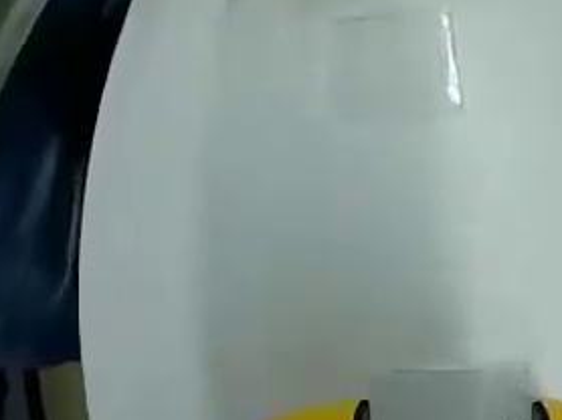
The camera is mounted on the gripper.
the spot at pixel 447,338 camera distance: 0.120 m.
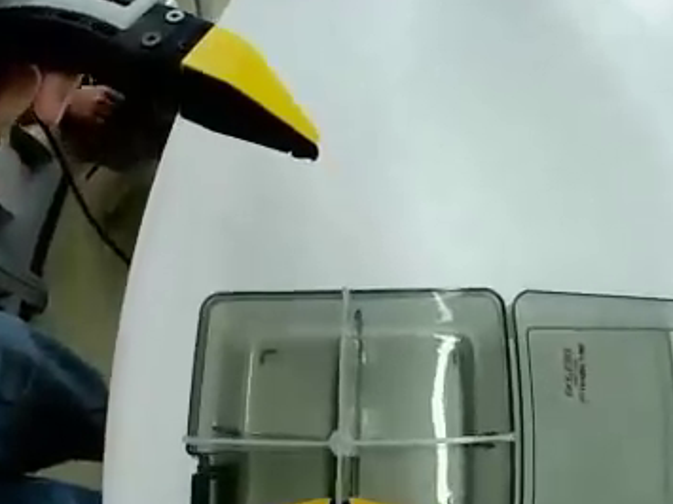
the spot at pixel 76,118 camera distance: 0.740 m.
